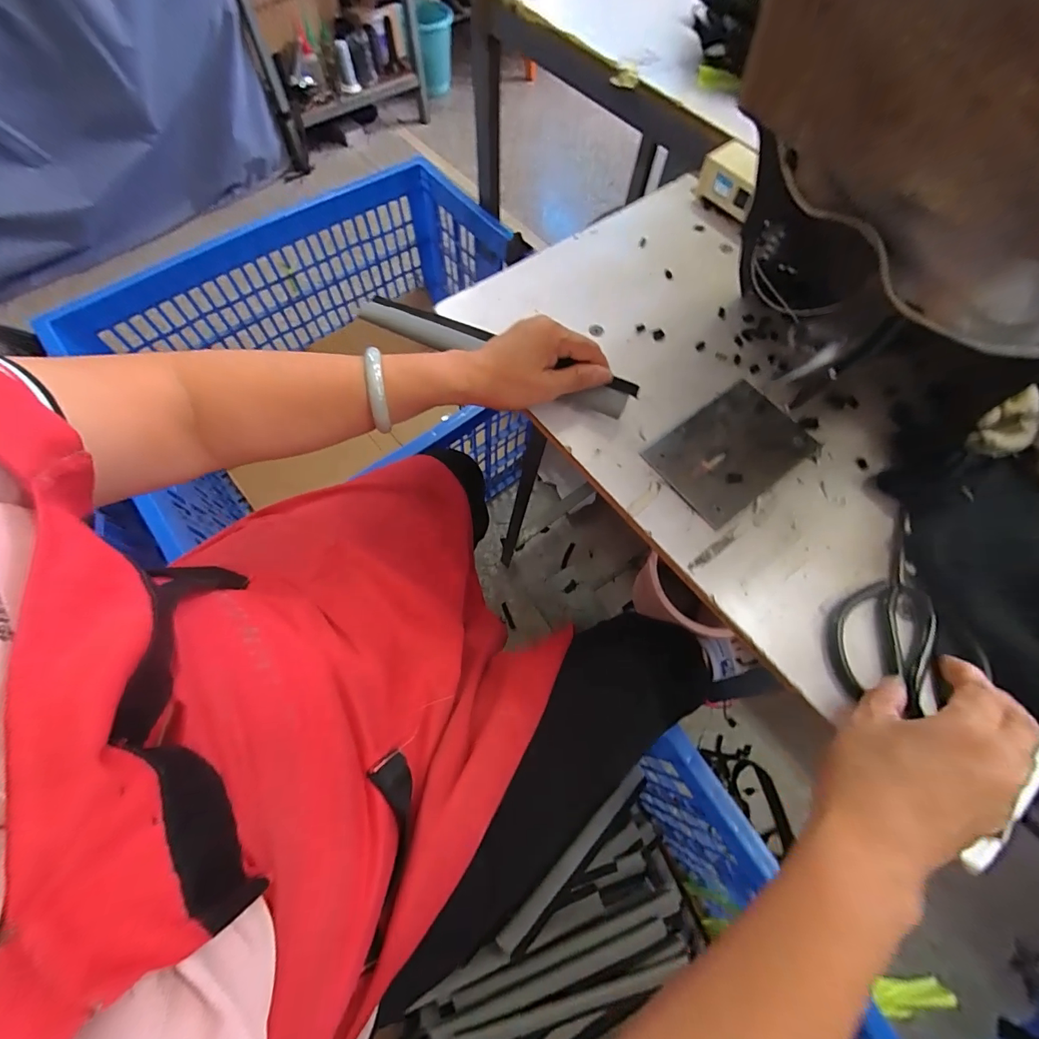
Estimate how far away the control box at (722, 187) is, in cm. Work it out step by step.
Opposite edges: (743, 144), (717, 210)
Physical size ≈ 8.1 cm
Size in the image = sqrt((743 - 717)^2 + (210 - 144)^2) = 71 px
Focal length ≈ 440 px
Depth = focal length * physical size / size in the image = 440 * 8.1 / 71 = 50.2 cm
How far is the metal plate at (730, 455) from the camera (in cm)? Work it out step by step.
Opposite edges: (677, 495), (783, 410)
Physical size ≈ 12.3 cm
Size in the image = sqrt((783 - 677)^2 + (495 - 410)^2) = 136 px
Depth = focal length * physical size / size in the image = 440 * 12.3 / 136 = 39.8 cm
